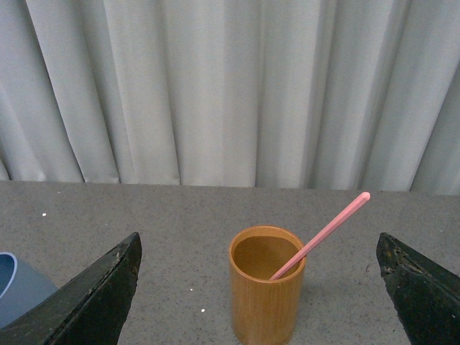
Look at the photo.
Moving the thin pink chopstick @ x=363, y=198 away from the photo's centre by pulling: which side is the puller on, right or left? Right
Is the thin pink chopstick @ x=363, y=198 more or less of a hazard to an arm working on the left side of the view than to one on the right? Less
